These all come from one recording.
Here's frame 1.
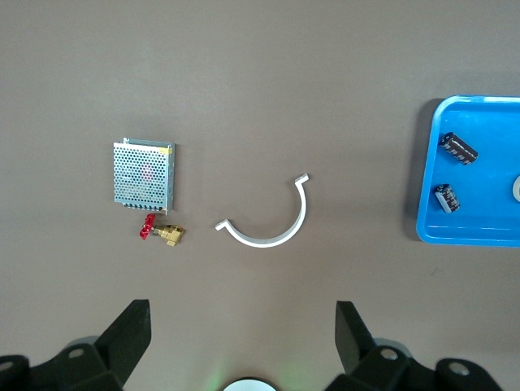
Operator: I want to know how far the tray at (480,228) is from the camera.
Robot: ~60.3 centimeters
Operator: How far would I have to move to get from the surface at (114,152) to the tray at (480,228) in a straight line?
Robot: ~69.6 centimeters
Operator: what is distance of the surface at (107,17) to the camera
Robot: ~53.6 centimeters
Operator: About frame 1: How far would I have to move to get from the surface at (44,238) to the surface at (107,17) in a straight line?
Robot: ~44.5 centimeters
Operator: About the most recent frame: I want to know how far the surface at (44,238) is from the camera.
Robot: ~64.2 centimeters
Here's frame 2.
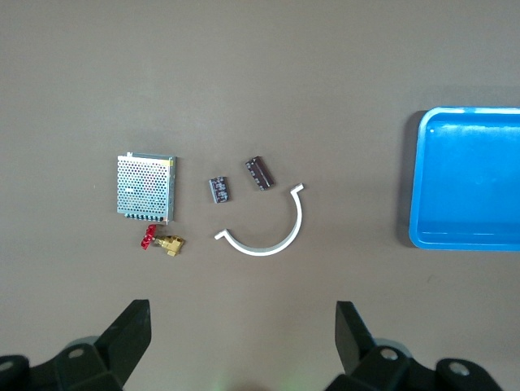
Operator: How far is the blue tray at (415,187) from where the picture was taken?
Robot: ~57.8 centimeters
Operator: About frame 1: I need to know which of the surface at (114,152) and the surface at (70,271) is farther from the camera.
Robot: the surface at (70,271)
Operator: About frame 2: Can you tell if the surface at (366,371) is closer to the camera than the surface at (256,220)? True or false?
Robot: true
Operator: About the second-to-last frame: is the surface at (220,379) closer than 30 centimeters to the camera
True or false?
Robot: false
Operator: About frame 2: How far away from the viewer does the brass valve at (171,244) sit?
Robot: ~62.3 centimeters
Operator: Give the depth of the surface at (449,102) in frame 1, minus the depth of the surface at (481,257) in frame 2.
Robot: -11.0 centimeters
